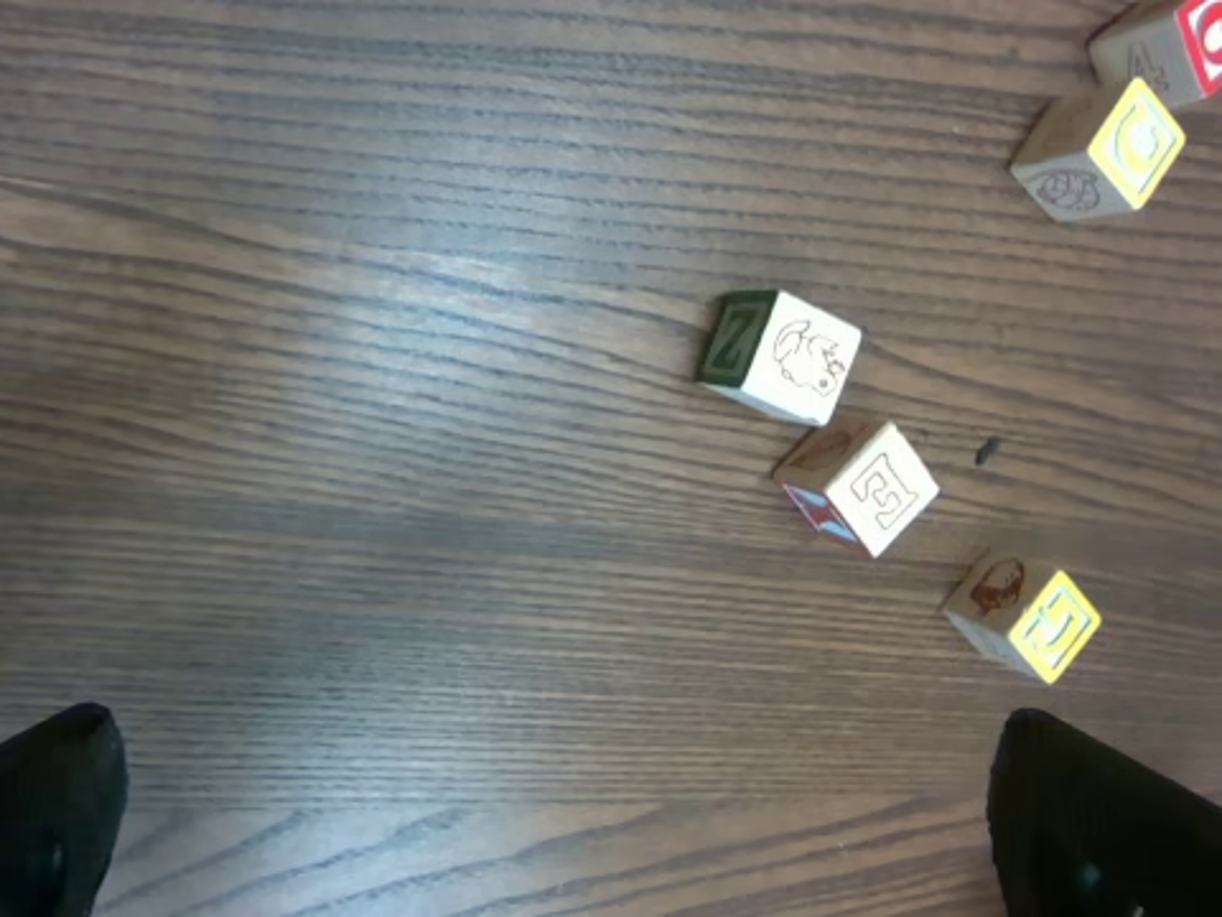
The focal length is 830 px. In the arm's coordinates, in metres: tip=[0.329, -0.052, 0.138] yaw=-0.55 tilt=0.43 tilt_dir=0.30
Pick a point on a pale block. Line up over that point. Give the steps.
Pale block: pixel (1019, 610)
Going straight down, the gripper lands at: (389, 510)
Offset right in the picture ≈ 0.203 m
Offset up in the picture ≈ -0.037 m
Picture right, in the arm's axes = (cos(yaw), sin(yaw)) = (cos(-0.55), sin(-0.55)) = (0.853, -0.523)
Picture up, in the arm's axes = (-sin(yaw), cos(yaw)) = (0.523, 0.853)
Move = offset right · picture right + offset up · picture up = 0.203 · (0.853, -0.523) + (-0.037) · (0.523, 0.853) = (0.154, -0.138) m
Goal = tip + move = (0.329, -0.052) + (0.154, -0.138) = (0.483, -0.190) m
Distance to move = √(0.154² + (-0.138)²) = 0.207 m
Lined up already (within 0.02 m)? 0.207 ≥ 0.02, so no
